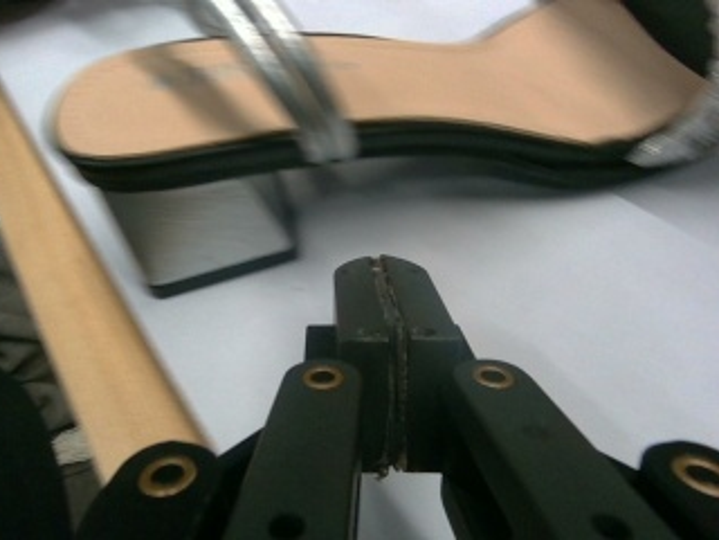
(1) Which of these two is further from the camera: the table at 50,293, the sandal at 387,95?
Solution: table
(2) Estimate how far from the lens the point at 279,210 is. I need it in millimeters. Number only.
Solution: 152
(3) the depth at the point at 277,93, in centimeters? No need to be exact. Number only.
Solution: 10
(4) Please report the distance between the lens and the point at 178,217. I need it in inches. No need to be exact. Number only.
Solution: 6
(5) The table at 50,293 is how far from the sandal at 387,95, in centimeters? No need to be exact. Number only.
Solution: 12
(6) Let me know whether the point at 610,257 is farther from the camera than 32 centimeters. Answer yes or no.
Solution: no
